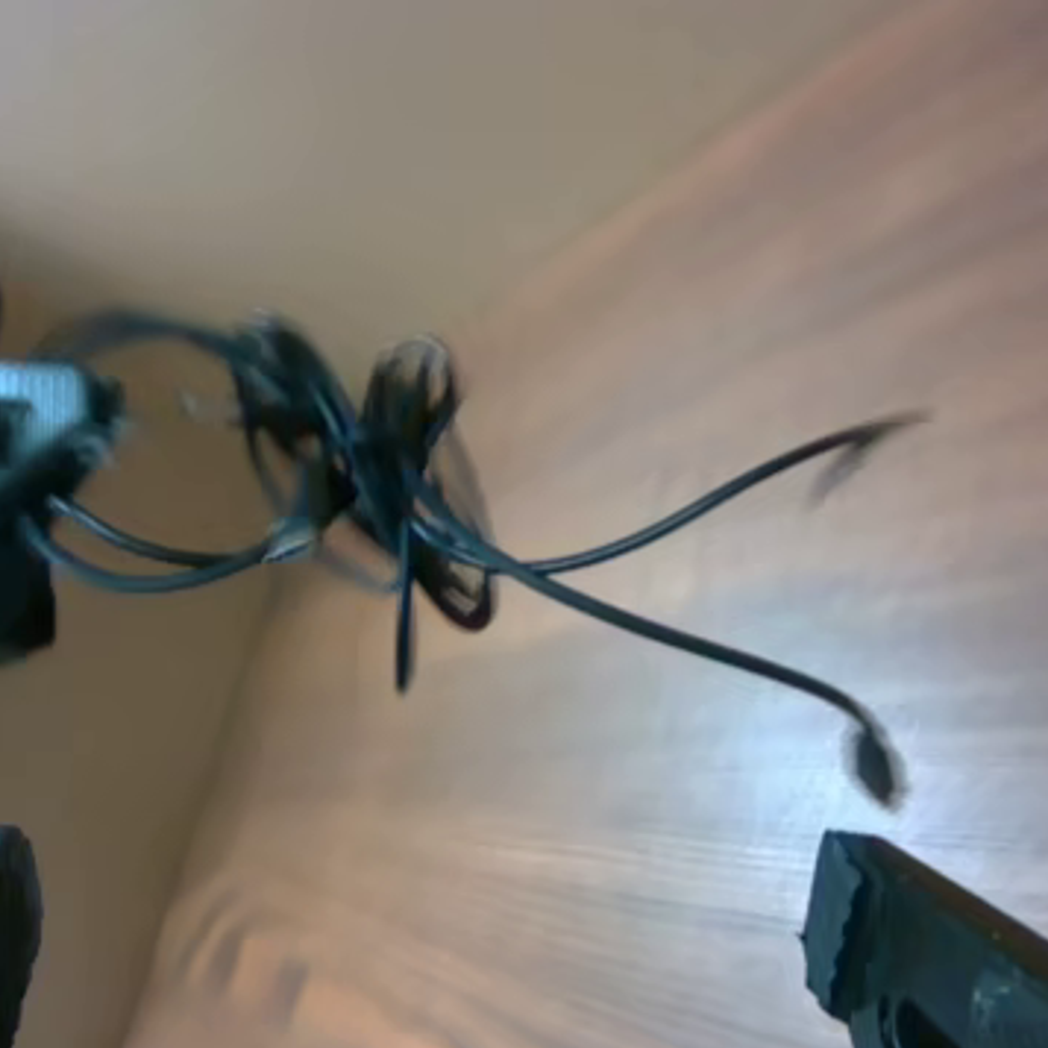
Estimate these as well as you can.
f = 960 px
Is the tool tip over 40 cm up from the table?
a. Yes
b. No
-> b.
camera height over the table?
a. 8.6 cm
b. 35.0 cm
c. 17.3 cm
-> b.
